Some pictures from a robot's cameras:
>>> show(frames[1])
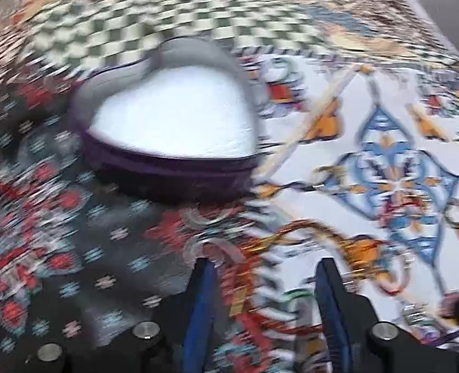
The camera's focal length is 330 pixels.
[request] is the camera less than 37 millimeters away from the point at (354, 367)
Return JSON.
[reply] {"answer": false}
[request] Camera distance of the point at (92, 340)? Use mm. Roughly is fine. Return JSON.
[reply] {"answer_mm": 115}
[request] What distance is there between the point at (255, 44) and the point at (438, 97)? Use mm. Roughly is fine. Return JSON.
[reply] {"answer_mm": 162}
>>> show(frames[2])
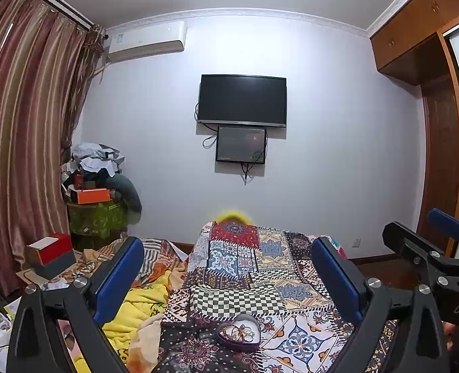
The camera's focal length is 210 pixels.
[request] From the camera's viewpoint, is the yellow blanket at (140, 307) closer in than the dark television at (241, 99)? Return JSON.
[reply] {"answer": true}
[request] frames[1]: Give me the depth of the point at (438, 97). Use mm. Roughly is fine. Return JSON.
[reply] {"answer_mm": 235}
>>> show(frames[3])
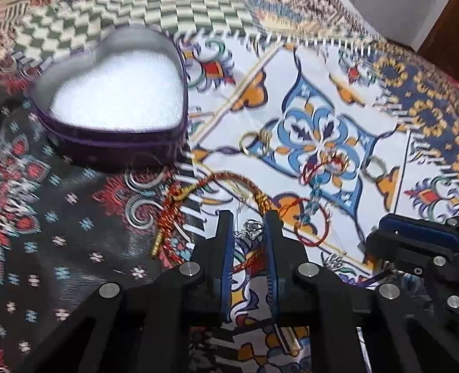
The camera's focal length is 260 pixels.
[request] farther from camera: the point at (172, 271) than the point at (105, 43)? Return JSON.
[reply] {"answer": false}
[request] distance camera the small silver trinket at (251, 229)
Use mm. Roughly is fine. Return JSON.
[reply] {"answer_mm": 143}
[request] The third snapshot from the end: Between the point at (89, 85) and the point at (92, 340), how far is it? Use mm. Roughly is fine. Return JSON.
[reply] {"answer_mm": 124}
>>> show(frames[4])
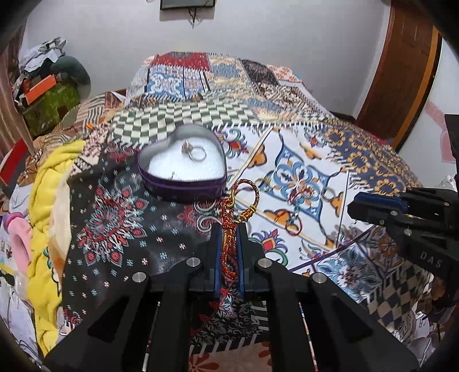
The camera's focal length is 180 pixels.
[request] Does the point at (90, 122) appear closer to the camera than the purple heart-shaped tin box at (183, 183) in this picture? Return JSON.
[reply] {"answer": false}
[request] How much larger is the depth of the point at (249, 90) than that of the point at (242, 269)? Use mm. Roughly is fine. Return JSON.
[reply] {"answer_mm": 491}
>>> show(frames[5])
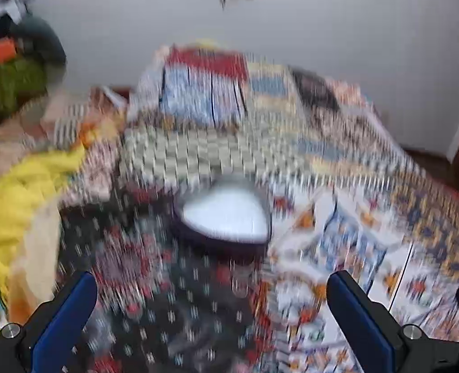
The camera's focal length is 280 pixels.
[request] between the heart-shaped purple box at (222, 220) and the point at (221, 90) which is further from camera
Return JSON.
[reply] {"answer": "point at (221, 90)"}
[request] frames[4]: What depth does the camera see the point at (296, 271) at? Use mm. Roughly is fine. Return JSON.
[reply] {"answer_mm": 144}
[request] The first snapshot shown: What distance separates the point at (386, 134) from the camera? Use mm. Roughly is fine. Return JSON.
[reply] {"answer_mm": 208}
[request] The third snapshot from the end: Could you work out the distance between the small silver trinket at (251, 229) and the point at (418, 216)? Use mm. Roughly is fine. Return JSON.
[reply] {"answer_mm": 122}
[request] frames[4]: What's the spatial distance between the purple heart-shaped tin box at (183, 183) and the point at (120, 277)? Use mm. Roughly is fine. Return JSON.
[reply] {"answer_mm": 111}
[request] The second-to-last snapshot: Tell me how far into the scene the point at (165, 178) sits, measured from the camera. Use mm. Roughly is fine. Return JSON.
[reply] {"answer_mm": 162}
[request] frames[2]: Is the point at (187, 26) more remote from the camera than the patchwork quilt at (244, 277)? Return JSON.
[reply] {"answer": true}
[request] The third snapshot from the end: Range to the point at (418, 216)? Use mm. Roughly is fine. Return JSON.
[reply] {"answer_mm": 153}
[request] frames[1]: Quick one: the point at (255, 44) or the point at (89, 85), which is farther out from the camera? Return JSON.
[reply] {"answer": "point at (255, 44)"}
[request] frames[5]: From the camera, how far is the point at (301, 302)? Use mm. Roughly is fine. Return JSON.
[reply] {"answer_mm": 231}
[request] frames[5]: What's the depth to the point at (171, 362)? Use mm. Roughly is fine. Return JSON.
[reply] {"answer_mm": 168}
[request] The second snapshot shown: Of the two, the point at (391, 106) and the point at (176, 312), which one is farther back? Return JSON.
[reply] {"answer": "point at (391, 106)"}
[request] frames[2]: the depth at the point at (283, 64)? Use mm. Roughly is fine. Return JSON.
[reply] {"answer_mm": 1593}
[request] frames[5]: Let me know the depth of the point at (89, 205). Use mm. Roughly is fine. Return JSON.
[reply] {"answer_mm": 283}
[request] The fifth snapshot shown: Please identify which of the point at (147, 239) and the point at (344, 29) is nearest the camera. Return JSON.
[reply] {"answer": "point at (147, 239)"}
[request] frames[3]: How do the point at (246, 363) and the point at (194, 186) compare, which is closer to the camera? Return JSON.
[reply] {"answer": "point at (246, 363)"}
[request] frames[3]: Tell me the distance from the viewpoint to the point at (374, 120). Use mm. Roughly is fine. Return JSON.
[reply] {"answer_mm": 202}
